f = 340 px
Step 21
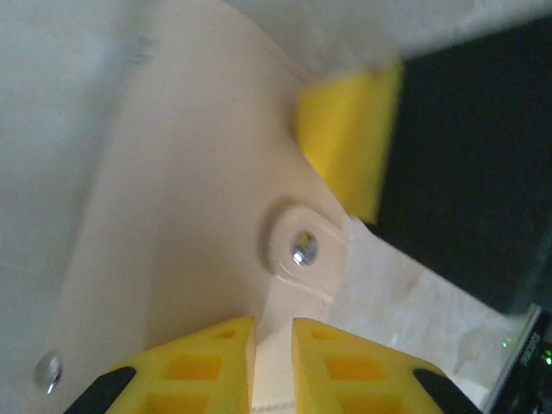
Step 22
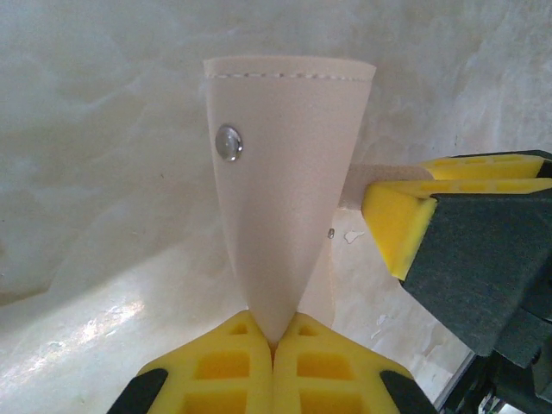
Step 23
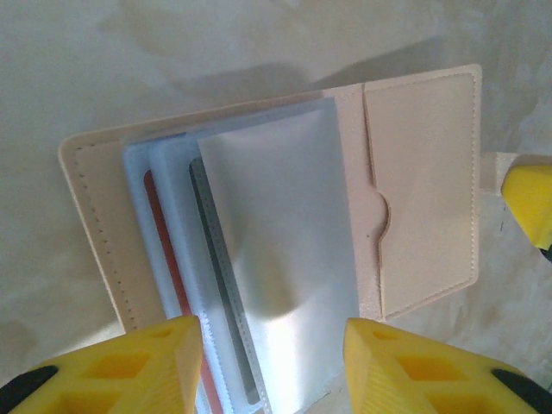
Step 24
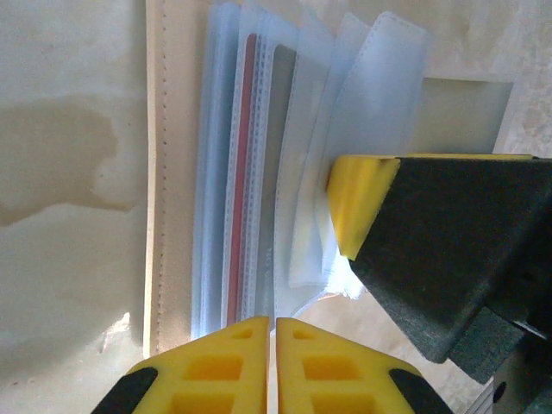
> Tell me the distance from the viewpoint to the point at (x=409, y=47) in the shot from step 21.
161 mm
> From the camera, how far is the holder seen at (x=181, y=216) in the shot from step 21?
98 mm
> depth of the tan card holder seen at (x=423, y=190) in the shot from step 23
142 mm
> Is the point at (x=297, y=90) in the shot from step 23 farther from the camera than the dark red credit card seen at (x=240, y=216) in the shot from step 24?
yes
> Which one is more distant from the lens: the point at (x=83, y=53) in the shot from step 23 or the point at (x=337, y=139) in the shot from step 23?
the point at (x=337, y=139) in the shot from step 23
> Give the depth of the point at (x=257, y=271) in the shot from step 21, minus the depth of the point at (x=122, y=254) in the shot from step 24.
24 mm
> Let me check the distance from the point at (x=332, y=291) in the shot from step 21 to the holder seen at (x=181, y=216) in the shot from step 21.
74 mm
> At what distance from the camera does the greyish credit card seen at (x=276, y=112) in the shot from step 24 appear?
100 mm
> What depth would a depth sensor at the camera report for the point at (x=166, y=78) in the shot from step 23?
96 mm
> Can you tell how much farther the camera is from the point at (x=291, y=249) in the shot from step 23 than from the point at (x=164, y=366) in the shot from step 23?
41 mm
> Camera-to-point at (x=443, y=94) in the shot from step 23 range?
136 mm
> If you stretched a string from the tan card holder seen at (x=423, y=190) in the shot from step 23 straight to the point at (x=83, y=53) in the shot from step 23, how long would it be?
129 mm
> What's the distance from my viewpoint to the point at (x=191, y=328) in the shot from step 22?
127 mm
